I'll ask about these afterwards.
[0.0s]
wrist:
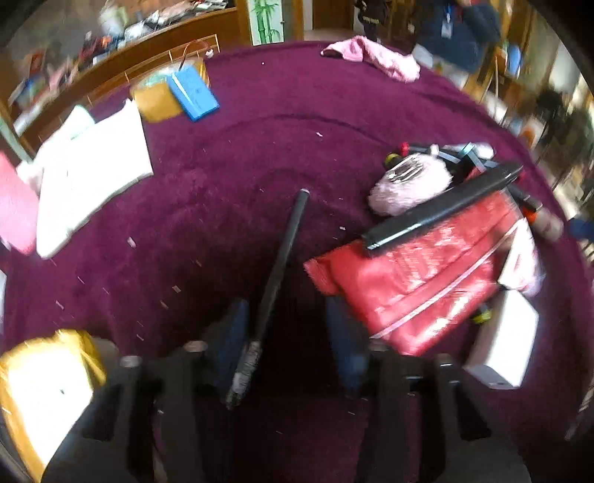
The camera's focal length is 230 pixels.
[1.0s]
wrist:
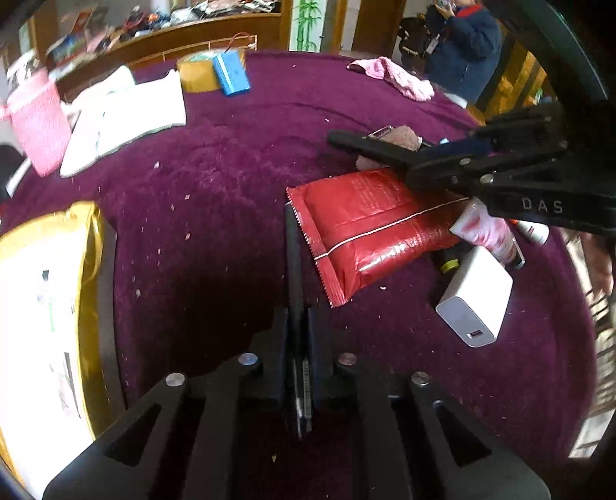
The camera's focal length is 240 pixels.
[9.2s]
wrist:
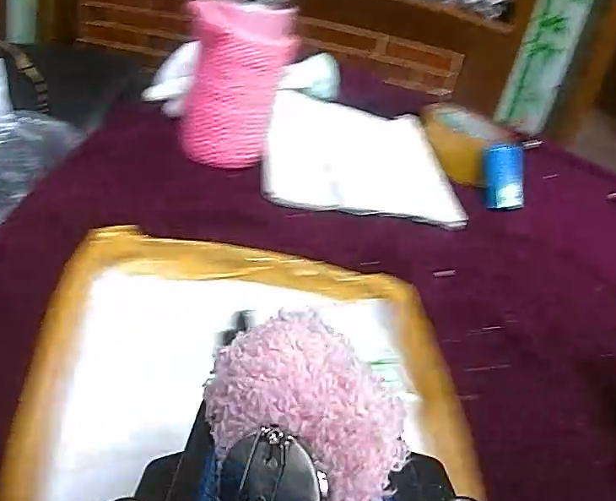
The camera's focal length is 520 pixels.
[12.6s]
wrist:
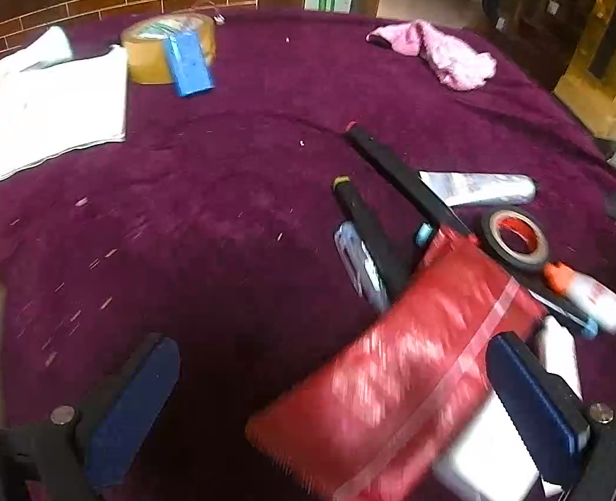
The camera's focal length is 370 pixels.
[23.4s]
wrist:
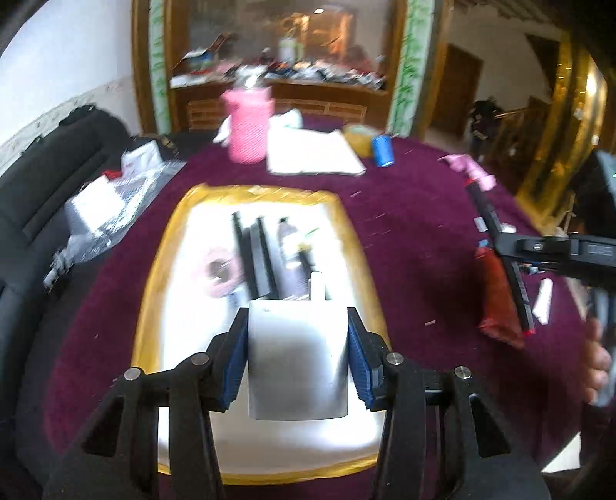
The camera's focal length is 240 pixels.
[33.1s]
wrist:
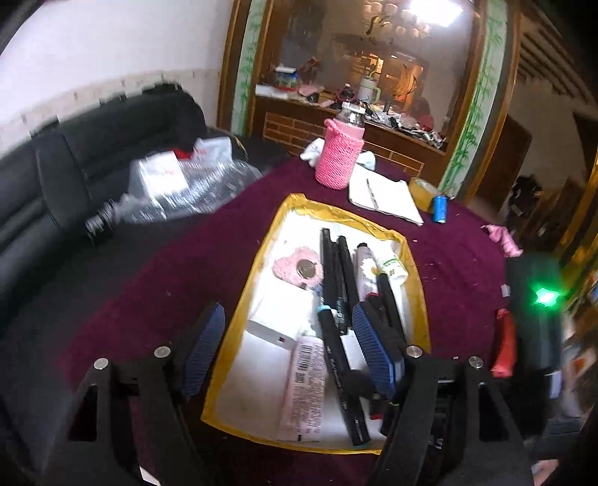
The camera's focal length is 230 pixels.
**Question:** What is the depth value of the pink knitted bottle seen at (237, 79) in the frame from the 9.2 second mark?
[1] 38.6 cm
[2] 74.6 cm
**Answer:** 1

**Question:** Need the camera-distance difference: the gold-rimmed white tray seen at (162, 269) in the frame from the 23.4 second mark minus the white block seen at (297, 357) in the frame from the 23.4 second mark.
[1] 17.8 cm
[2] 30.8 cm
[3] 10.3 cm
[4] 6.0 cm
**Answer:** 3

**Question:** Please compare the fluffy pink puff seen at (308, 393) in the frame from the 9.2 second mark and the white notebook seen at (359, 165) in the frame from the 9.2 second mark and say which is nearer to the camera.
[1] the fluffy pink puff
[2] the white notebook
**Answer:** 1

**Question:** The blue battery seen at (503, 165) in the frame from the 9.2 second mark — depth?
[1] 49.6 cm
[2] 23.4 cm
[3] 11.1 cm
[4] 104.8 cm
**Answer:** 1

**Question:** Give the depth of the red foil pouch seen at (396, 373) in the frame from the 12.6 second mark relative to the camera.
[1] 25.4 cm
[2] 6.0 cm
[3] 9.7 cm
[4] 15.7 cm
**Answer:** 4

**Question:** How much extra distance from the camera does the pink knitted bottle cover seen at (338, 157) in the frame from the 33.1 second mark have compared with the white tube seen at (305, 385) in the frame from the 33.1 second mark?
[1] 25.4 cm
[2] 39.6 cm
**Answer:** 1

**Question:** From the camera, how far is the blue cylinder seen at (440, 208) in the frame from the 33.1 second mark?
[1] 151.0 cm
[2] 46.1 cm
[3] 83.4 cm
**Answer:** 2

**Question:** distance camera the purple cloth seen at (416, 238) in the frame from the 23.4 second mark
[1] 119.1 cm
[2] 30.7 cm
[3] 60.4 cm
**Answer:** 2

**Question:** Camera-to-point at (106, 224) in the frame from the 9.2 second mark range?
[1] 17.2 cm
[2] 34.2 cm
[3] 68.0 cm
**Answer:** 2

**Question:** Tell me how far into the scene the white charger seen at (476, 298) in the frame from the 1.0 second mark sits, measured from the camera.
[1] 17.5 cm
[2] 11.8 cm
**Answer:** 2

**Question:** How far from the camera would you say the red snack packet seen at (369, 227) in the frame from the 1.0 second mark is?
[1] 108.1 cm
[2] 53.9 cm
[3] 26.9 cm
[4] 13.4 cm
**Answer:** 4

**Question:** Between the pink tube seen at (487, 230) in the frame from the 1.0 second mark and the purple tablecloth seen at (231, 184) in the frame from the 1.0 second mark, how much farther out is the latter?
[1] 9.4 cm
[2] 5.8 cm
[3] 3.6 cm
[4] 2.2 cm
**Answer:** 2

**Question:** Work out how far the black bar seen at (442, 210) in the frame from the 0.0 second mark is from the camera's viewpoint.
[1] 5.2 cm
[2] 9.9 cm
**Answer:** 2

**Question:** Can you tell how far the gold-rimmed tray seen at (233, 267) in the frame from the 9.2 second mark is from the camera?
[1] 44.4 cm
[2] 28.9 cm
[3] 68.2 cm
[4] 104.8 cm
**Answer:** 2

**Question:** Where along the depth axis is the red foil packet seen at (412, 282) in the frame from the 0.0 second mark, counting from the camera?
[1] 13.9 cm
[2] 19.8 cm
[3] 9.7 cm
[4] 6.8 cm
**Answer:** 3

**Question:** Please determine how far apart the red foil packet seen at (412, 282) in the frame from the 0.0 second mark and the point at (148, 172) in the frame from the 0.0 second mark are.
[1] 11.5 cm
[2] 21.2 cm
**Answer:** 2

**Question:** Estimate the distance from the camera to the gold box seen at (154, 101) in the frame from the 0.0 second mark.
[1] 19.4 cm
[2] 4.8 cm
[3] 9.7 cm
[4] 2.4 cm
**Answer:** 1

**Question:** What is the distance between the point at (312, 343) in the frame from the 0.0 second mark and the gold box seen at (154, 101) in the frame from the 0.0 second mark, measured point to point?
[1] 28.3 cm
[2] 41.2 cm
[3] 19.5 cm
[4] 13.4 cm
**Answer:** 1

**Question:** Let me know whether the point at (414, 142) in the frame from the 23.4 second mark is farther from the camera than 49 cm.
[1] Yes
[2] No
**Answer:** 1

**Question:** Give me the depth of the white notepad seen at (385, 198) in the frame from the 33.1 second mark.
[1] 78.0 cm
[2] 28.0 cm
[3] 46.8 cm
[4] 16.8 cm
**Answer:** 3

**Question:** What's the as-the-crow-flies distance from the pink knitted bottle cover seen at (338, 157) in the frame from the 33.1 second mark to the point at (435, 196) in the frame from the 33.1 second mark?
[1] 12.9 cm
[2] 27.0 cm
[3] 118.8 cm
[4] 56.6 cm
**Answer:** 2

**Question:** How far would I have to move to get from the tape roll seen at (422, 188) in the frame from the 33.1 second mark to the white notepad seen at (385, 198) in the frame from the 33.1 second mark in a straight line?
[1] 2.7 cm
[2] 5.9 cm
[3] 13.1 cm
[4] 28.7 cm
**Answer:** 3

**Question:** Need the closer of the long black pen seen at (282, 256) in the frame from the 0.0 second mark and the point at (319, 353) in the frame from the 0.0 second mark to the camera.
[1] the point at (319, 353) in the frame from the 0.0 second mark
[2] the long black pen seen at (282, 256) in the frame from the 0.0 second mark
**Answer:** 1

